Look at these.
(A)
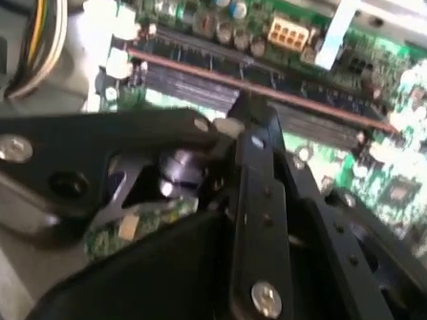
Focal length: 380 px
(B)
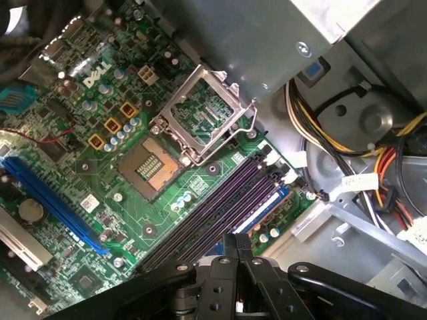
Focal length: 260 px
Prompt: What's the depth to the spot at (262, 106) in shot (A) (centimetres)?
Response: 14.3 cm

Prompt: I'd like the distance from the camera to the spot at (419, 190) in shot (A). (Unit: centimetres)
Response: 24.0 cm

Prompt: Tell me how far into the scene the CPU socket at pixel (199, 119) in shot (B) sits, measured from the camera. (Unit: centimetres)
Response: 21.8 cm

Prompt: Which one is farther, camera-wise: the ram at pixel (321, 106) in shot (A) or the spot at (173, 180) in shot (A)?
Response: the ram at pixel (321, 106) in shot (A)

